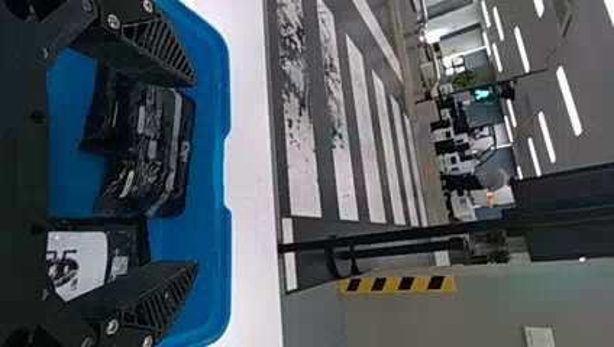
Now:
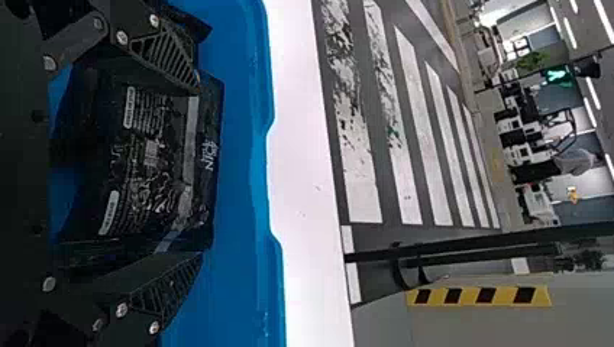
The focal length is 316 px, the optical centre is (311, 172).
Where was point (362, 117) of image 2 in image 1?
[309, 118]
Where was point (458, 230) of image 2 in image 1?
[390, 227]
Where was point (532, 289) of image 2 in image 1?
[442, 278]
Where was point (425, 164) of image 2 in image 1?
[364, 165]
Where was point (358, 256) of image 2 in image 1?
[296, 246]
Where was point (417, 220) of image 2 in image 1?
[354, 216]
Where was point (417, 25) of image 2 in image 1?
[367, 34]
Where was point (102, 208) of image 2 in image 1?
[124, 181]
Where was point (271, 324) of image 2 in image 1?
[222, 260]
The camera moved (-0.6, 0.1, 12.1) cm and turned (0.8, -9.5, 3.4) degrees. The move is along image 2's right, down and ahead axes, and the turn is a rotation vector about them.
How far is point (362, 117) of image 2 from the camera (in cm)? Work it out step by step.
In image 1: (309, 118)
Lens distortion: small
Corrected for the turn = (309, 118) rotated by (-0.8, 9.5, -3.4) degrees = (359, 121)
Shift in y = 121 - 117 = 4 px, too small to triangulate
Depth: about 226.5 cm
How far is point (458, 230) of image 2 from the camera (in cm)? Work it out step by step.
In image 1: (390, 227)
Lens distortion: small
Corrected for the turn = (390, 227) rotated by (-0.8, 9.5, -3.4) degrees = (452, 228)
Shift in x = 452 - 458 = -6 px, too small to triangulate
Depth: about 333.7 cm
